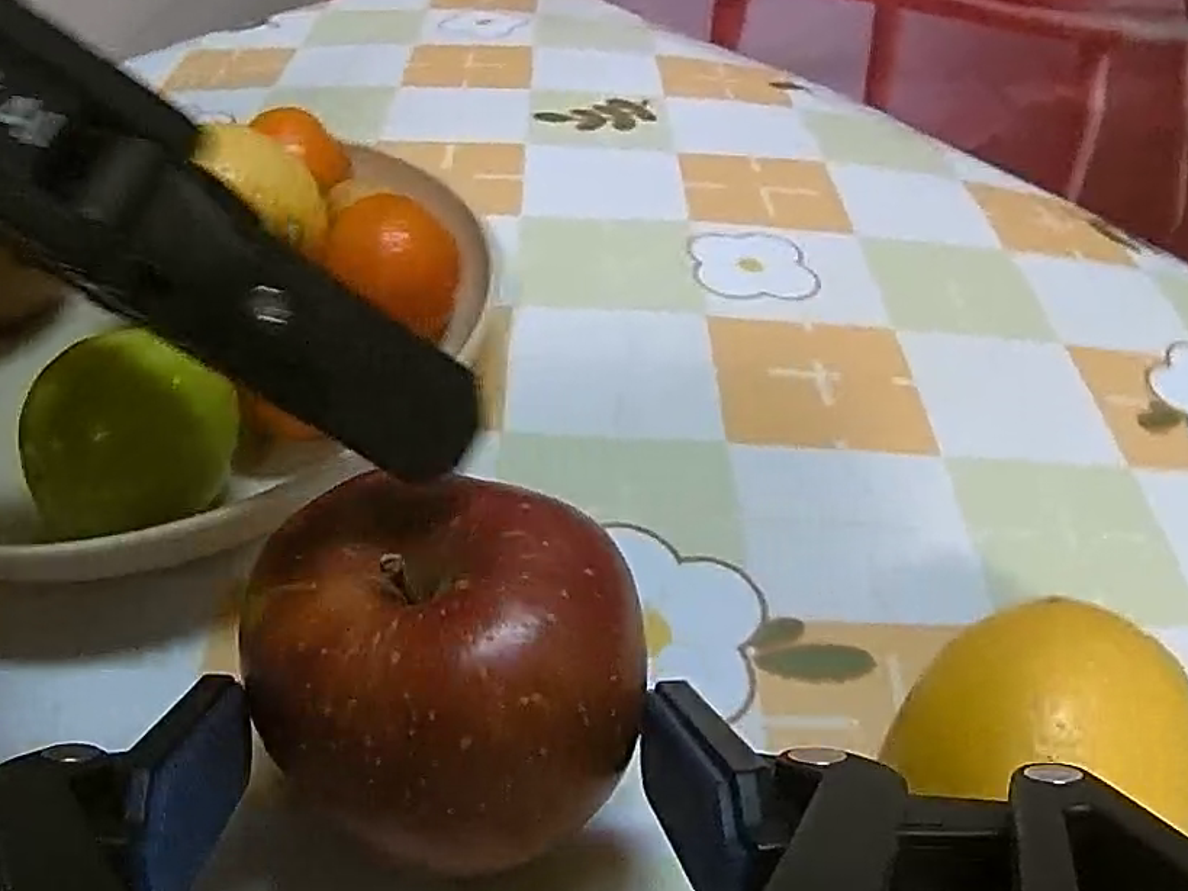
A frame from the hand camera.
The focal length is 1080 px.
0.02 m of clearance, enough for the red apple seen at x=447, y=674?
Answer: no
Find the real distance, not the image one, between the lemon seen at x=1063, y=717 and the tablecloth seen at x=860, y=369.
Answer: 0.162 m
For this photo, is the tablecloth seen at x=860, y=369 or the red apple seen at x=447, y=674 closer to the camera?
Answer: the red apple
